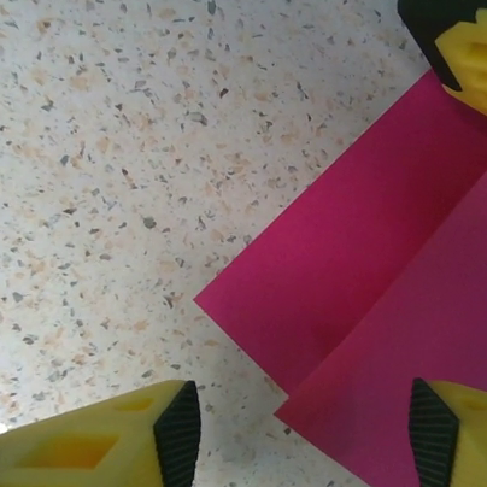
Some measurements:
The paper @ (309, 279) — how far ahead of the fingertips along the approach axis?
62 millimetres
